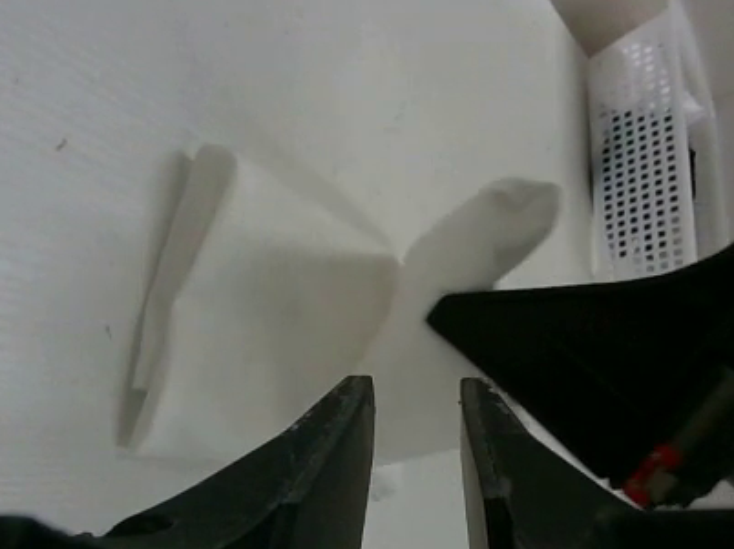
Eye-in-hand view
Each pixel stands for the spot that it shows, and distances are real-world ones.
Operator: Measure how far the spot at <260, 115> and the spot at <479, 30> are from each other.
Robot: approximately 11.0 inches
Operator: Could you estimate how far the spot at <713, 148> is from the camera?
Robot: approximately 34.2 inches
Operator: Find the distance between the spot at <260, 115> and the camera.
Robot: approximately 13.1 inches
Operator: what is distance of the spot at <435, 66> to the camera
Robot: approximately 18.8 inches
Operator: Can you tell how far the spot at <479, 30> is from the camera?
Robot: approximately 21.6 inches
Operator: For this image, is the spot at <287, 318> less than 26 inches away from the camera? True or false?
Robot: true
